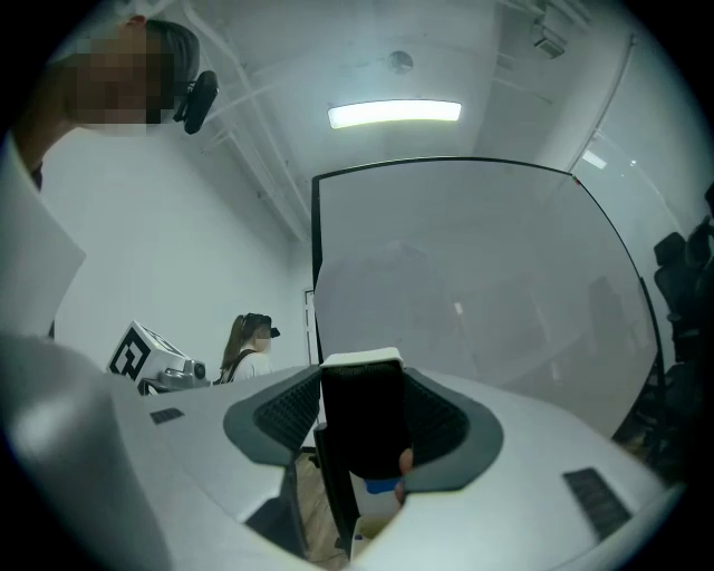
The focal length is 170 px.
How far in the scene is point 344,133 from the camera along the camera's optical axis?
5.367ft

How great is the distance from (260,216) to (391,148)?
2.081 metres

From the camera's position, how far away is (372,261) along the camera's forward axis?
290 mm

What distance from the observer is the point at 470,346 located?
0.216 meters

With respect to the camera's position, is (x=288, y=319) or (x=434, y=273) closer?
(x=434, y=273)

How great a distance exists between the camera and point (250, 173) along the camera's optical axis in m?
1.811

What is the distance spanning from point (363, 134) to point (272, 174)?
1.271 metres

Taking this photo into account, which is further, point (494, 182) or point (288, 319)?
point (288, 319)

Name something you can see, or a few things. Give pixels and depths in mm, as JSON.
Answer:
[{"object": "eraser", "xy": [363, 415], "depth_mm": 88}]

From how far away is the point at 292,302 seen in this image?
2.614 metres

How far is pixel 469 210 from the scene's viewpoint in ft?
1.050

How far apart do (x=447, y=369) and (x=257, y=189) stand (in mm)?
2878

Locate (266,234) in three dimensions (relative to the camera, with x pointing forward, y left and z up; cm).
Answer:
(228.3, 138.3, 75.1)

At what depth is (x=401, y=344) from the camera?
0.763 feet

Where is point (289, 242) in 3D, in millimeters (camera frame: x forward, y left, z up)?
(3003, 1305, 801)

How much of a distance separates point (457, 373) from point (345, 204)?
0.390 metres

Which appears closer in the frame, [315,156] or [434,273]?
[434,273]

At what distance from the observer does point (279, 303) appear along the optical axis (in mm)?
2381
